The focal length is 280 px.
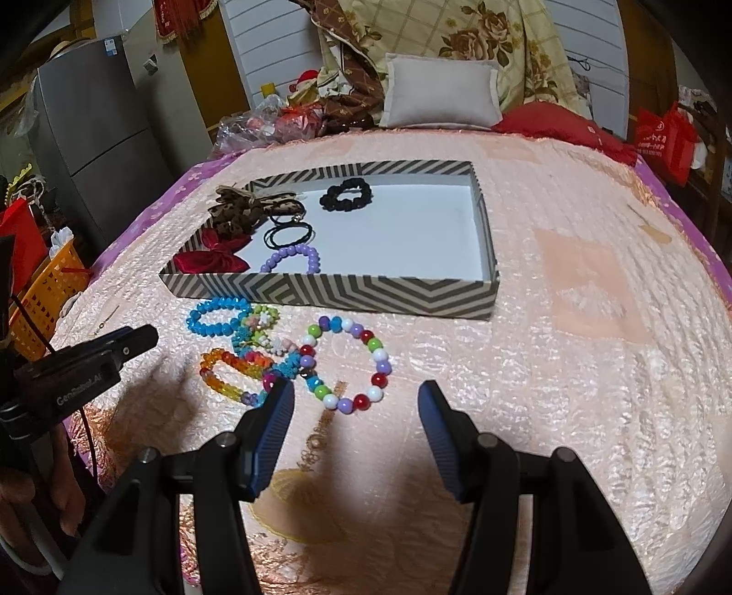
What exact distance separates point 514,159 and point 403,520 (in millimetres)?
518

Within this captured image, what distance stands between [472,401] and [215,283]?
228 millimetres

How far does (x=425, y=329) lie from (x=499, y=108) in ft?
3.115

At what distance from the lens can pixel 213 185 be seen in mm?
575

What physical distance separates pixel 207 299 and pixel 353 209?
7.72 inches

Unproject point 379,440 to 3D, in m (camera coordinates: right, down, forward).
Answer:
(0.015, 0.072, 0.146)

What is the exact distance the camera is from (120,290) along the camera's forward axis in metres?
0.343

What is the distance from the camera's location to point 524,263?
0.213 m

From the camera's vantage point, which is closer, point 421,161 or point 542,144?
point 421,161

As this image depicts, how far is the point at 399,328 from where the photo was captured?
0.195m

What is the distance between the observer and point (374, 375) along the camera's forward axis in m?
0.170

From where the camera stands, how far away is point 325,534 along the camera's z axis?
0.113 m

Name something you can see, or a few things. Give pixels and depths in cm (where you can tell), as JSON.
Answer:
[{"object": "multicolour bead bracelet", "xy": [348, 366]}, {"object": "peach bedspread", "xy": [572, 366], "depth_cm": 14.3}, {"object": "purple bracelet", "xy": [293, 259]}]

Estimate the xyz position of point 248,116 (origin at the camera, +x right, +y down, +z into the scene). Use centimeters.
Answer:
(-41.8, -78.0, 85.2)

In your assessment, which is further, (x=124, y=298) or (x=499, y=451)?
(x=124, y=298)

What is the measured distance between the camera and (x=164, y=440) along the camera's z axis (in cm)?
16.4

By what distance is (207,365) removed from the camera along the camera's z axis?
202 mm
